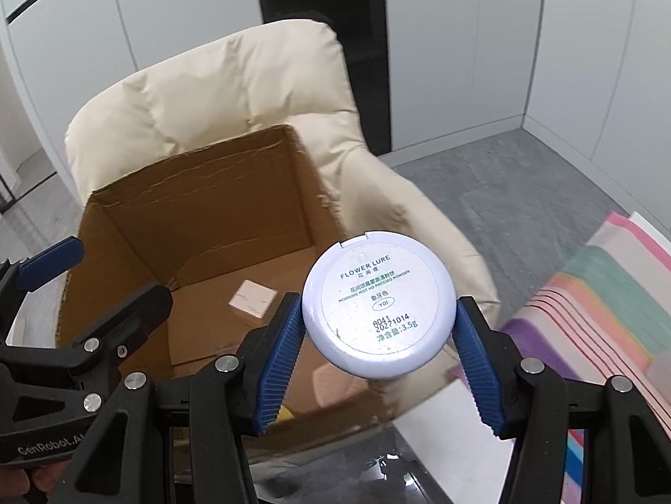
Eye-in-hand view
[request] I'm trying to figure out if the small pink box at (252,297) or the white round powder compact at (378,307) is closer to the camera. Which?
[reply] the white round powder compact
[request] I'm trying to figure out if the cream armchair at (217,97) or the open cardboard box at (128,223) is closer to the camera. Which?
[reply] the open cardboard box
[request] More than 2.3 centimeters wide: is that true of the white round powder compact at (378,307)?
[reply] yep
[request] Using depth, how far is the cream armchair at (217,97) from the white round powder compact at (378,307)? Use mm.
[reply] 492 millimeters
